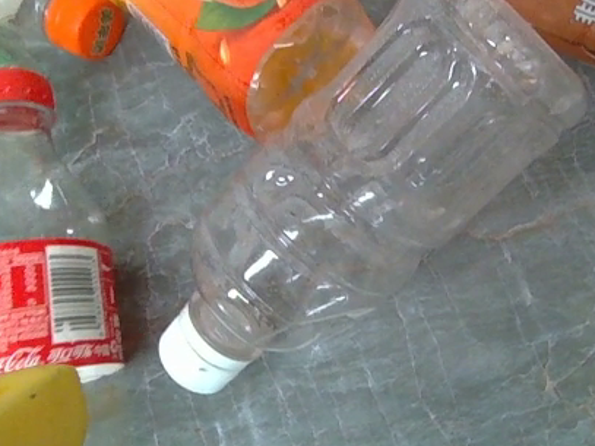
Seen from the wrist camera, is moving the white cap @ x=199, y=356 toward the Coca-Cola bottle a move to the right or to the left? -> left
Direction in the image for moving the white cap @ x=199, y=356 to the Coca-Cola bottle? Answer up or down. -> up
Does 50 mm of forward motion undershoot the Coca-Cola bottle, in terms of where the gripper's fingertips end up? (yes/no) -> yes
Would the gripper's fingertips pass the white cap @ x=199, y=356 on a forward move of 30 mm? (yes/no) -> no
